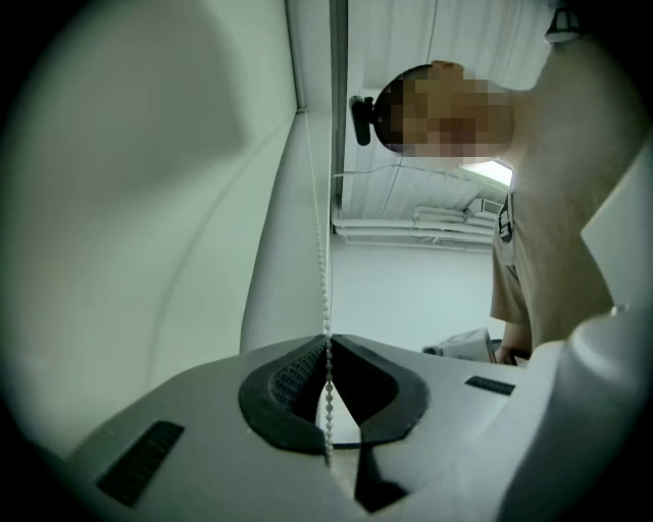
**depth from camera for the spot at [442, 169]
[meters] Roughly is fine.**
about 1.3 m

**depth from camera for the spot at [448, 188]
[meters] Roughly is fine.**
about 1.5 m

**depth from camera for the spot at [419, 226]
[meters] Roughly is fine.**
about 1.7 m

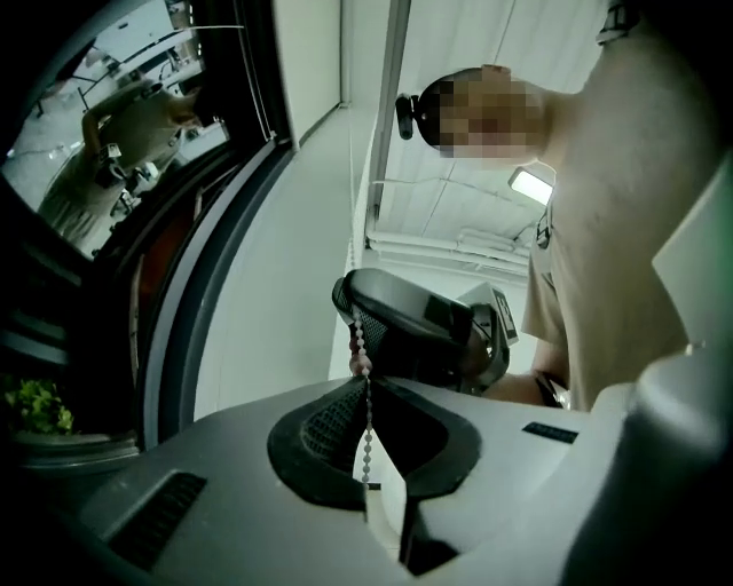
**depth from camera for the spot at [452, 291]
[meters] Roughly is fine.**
about 2.1 m

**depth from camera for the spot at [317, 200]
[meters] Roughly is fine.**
about 0.4 m

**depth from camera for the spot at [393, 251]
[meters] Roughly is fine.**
about 1.9 m

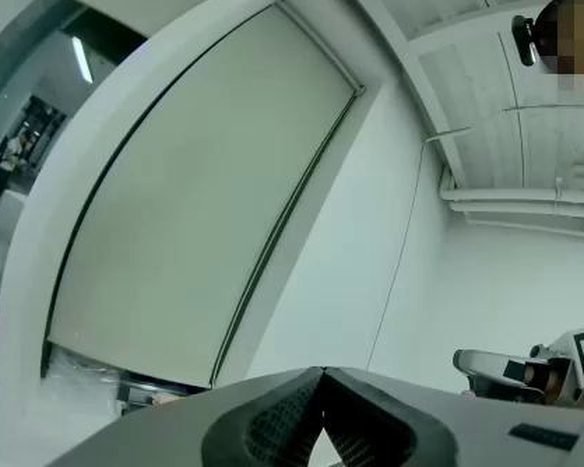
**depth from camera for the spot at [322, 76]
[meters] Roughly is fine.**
about 1.1 m

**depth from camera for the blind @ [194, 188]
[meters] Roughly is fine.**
about 0.8 m

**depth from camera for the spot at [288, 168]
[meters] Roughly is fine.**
about 1.1 m

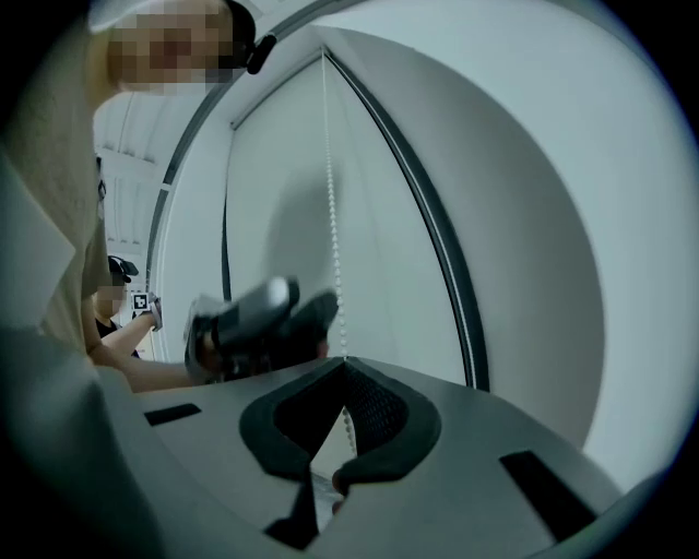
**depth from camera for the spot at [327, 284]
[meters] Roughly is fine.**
about 0.4 m

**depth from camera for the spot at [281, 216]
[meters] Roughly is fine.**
about 0.5 m

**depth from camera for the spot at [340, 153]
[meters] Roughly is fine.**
about 0.4 m

